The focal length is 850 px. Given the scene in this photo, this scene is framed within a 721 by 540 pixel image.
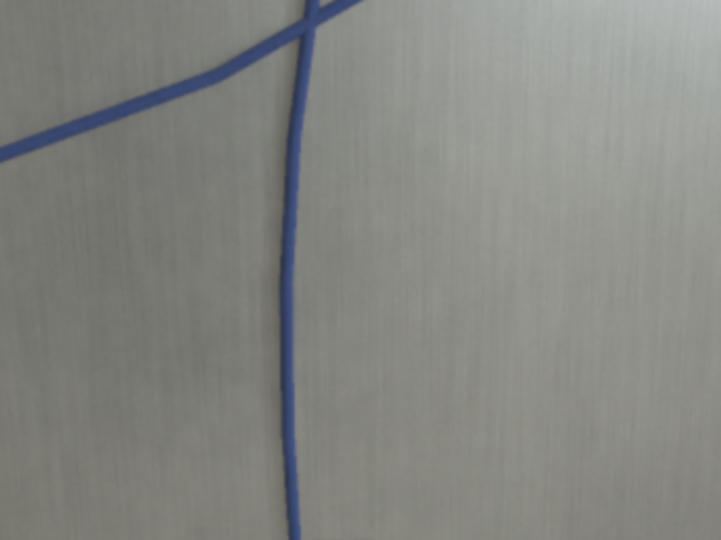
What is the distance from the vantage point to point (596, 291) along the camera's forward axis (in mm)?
202

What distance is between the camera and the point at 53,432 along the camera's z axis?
0.190m

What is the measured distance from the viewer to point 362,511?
209mm

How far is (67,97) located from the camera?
16.9cm

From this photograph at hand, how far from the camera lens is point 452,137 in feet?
0.608

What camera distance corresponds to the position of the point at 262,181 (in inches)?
7.13

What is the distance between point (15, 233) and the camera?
176 mm

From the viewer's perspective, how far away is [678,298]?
20.7cm

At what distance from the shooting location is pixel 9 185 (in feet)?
0.566
